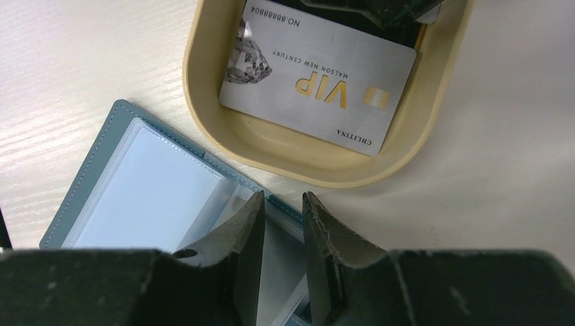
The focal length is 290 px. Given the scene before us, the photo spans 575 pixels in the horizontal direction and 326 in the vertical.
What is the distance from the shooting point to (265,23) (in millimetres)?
143

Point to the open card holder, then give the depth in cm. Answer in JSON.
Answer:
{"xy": [95, 164], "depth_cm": 16.6}

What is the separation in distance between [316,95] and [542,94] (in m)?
0.111

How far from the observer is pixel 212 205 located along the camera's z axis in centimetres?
15.7

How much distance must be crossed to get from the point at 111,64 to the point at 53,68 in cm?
3.7

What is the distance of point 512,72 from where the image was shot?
144 mm

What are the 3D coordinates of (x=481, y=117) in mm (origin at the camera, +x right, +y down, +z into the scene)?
(99, -23, 147)

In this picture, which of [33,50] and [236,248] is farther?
[33,50]

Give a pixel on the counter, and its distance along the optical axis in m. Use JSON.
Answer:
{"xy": [61, 75], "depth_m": 0.171}

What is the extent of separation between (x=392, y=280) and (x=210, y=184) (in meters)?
0.132

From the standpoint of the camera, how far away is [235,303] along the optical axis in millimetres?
65

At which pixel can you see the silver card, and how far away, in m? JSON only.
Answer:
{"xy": [318, 81], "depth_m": 0.144}

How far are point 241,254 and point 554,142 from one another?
0.538 ft

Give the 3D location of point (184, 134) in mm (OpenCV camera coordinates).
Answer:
(-57, -16, 165)

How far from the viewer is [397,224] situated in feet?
0.510

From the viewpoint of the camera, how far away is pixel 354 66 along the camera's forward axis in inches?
5.56

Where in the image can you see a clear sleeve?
(163, 190)

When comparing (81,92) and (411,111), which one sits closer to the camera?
(411,111)

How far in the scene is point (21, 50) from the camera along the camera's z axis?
0.173 meters

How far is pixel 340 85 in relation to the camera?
0.143m

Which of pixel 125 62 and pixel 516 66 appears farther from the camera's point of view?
pixel 125 62
